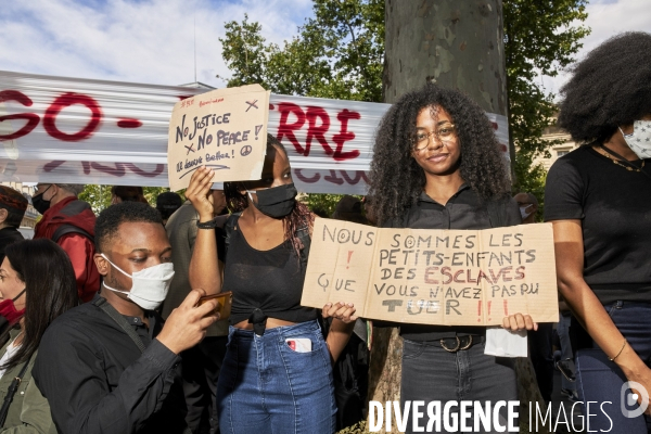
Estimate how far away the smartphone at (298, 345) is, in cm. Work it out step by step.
Edges: (285, 341), (311, 341)
Real span across the line of sight ≈ 11.5 cm
Span in the image = 311 - 285 = 26 px
Focal length ≈ 620 px
Depth = focal length × real span / span in the image = 620 × 11.5 / 26 = 274.2 cm
